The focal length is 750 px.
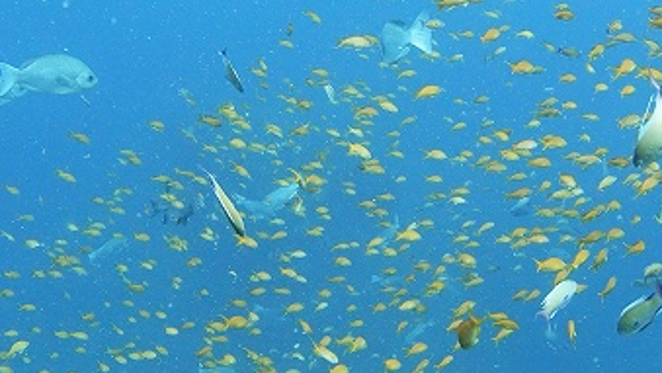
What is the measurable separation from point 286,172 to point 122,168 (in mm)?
17938

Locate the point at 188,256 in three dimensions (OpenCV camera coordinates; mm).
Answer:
(-5301, 2645, 27790)

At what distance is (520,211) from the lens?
11720 millimetres

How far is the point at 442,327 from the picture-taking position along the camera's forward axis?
2906 centimetres

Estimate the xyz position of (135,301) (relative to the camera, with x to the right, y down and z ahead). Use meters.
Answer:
(-7.62, 4.52, 29.04)

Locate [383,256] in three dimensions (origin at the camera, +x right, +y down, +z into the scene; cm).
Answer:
(210, 285, 2992)

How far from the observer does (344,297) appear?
94.8 feet

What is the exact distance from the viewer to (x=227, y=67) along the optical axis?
7623 mm

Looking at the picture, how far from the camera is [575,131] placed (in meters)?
55.9

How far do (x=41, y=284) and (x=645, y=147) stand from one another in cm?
3336

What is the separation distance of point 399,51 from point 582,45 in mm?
58276

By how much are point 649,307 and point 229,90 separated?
3915 cm

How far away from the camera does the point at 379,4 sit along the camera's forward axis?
195 feet

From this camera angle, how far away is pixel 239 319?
34.3 feet

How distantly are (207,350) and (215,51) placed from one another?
1692 inches

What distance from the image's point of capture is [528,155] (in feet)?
35.7

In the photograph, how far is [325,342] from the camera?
9286 millimetres
